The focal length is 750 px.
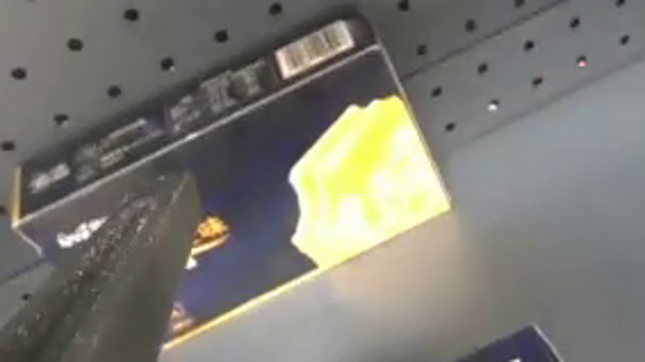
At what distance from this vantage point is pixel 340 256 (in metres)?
0.368

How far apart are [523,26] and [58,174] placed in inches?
8.38

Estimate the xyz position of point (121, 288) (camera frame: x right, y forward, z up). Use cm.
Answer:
(-2.5, 10.0, -1.4)

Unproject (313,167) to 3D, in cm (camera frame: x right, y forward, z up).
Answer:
(-0.2, 32.9, 0.5)

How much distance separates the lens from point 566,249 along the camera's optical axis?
32.4 centimetres

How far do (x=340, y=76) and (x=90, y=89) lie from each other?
0.104 metres

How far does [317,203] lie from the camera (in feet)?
1.127

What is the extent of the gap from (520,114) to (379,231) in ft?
0.321

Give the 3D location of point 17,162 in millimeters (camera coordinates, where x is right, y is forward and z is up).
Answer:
(-126, 341, 7)

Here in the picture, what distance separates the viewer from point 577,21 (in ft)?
1.175

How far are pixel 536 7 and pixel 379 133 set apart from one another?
98mm

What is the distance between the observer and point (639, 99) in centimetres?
36.3

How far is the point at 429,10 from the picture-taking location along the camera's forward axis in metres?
0.338

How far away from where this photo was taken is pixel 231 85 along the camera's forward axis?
1.047ft

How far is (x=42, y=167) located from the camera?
33.3 centimetres

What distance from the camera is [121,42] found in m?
0.319

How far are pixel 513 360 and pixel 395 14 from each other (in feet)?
0.641

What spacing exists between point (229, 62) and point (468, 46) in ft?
0.361
